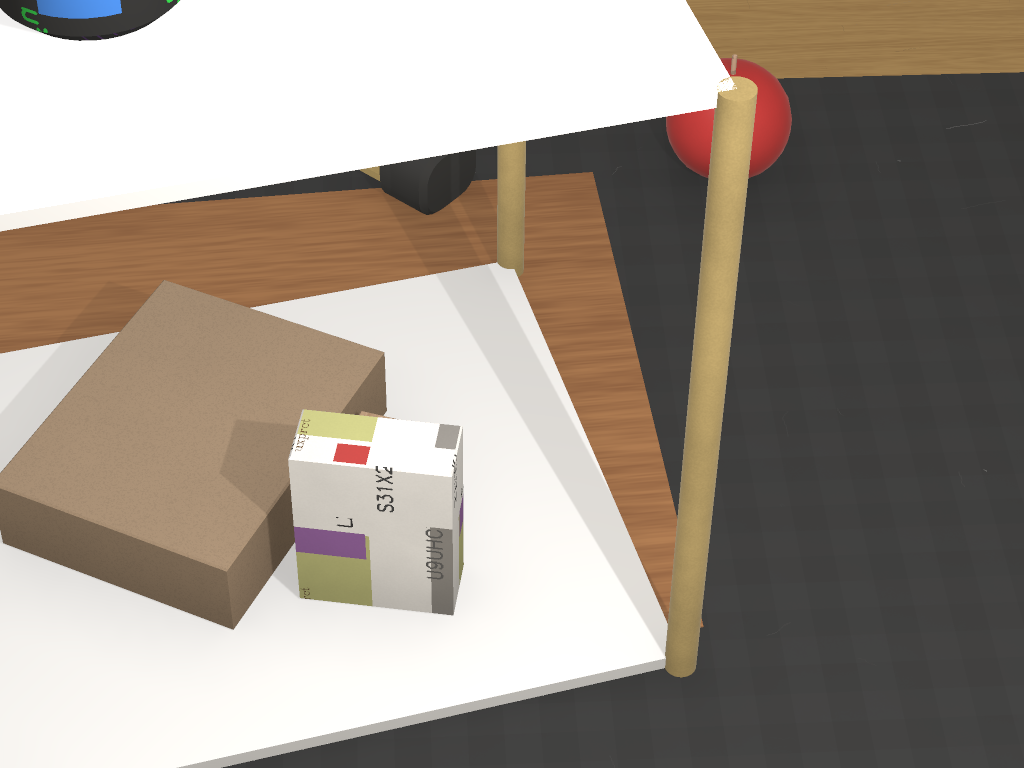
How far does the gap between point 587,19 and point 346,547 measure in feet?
0.846

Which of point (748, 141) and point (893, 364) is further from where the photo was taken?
point (893, 364)

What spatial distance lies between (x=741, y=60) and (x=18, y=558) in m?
0.421

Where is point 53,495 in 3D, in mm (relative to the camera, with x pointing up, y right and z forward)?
(-44, -182, 910)

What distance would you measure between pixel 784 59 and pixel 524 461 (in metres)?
1.843

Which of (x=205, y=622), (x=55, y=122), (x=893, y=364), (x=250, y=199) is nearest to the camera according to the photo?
(x=55, y=122)

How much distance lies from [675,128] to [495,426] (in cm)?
19.6

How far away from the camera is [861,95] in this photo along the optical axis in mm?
1171

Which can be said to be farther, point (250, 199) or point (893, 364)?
point (250, 199)

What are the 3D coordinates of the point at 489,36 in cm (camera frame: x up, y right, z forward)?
(11.0, -0.7, 72.6)

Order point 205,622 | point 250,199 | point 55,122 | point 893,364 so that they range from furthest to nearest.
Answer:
point 250,199, point 893,364, point 205,622, point 55,122

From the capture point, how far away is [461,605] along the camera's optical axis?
919 mm

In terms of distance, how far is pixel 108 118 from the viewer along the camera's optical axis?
0.694 meters

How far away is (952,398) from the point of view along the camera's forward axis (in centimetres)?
101.6

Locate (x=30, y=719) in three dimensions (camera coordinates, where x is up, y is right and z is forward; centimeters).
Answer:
(-12.8, -18.4, 87.7)

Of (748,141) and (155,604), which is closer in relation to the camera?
(748,141)

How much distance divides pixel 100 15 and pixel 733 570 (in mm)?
372

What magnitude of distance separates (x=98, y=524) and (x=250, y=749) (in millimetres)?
109

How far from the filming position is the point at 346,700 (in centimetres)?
88.5

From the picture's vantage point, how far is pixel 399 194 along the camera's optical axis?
42.99 inches

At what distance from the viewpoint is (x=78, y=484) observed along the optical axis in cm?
91.4

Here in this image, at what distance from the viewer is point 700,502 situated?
32.71 inches

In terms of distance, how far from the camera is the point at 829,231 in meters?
1.095
